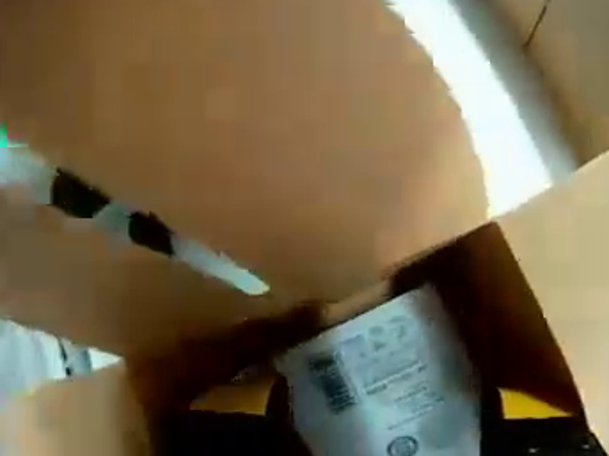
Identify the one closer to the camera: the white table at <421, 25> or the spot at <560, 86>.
the spot at <560, 86>
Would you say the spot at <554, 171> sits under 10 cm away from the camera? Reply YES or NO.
NO
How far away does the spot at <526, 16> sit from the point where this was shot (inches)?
5.5 in
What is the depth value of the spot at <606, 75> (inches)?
4.1 in
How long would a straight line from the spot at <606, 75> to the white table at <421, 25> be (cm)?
10.3 cm
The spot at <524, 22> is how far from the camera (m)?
0.144 m
